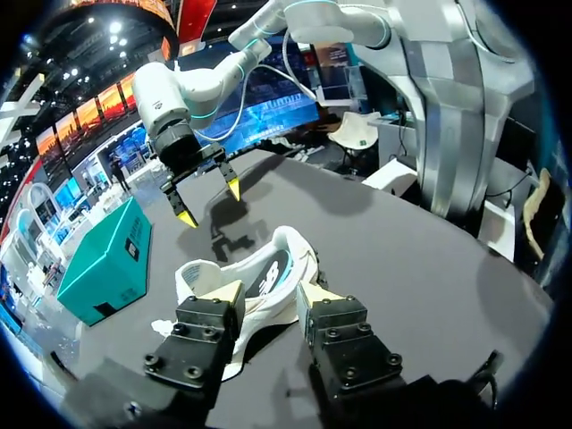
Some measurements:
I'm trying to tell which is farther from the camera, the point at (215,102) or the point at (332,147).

the point at (332,147)

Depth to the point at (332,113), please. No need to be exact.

3.7 m

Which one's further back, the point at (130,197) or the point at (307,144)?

the point at (307,144)

